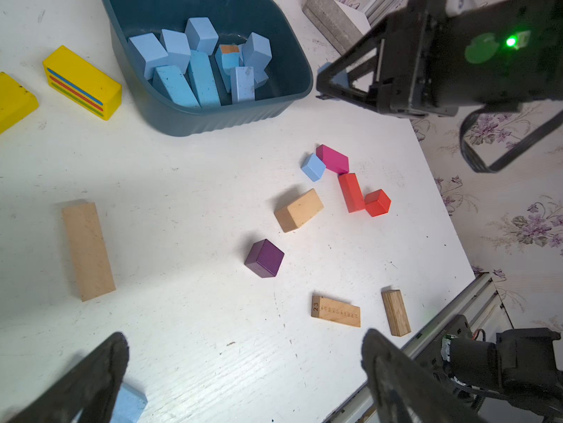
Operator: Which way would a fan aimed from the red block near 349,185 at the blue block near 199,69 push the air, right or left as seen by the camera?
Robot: left
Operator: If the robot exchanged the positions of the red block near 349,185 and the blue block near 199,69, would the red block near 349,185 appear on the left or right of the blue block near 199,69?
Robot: left
